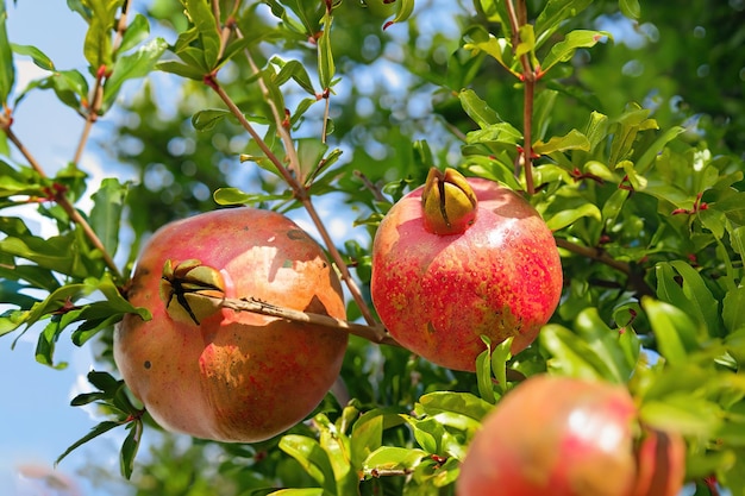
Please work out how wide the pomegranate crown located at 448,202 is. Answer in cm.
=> 2 cm.
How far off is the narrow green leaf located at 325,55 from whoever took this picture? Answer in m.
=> 0.54 m.
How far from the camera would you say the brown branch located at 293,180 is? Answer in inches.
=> 22 in.
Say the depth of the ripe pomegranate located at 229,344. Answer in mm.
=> 525 mm.
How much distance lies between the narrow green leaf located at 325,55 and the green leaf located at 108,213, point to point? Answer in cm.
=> 14 cm.
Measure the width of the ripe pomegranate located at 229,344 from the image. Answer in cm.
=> 10 cm.
